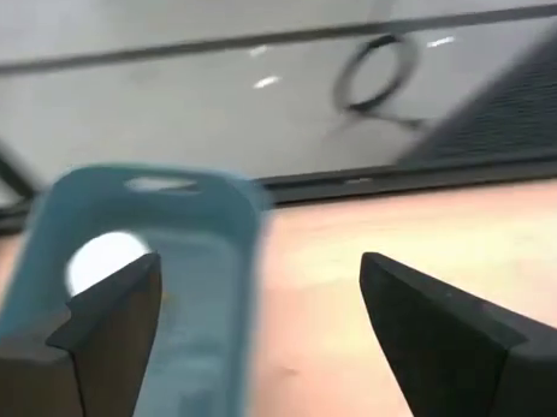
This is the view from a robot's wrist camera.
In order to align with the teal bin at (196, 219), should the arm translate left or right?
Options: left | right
left
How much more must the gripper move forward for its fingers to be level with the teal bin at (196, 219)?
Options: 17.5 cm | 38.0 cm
17.5 cm
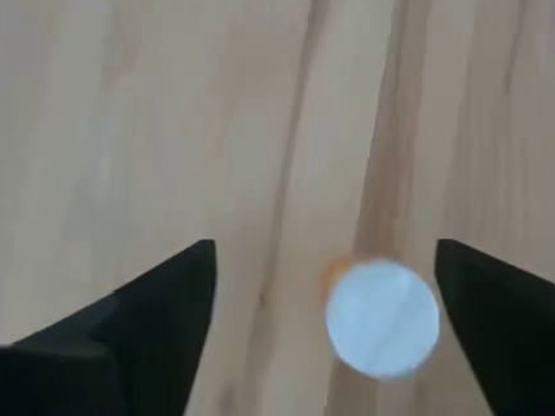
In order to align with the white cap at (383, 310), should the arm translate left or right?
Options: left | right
right
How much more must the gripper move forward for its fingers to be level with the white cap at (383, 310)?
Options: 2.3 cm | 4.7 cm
4.7 cm
